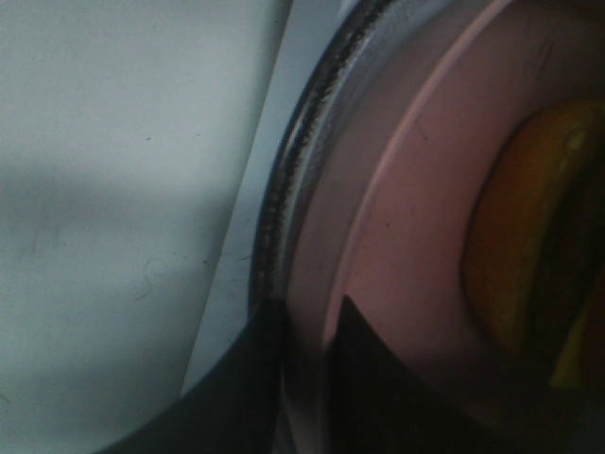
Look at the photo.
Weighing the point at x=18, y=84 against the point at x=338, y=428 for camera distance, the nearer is the point at x=338, y=428.
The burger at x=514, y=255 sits 14 cm from the camera.
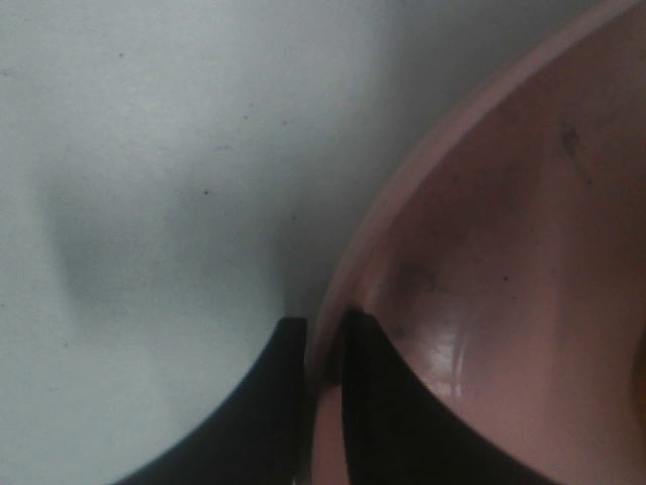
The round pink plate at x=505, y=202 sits 12 cm from the camera.
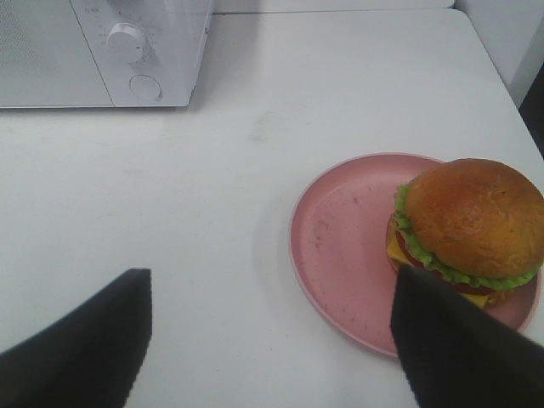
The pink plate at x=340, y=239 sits 40 cm from the camera.
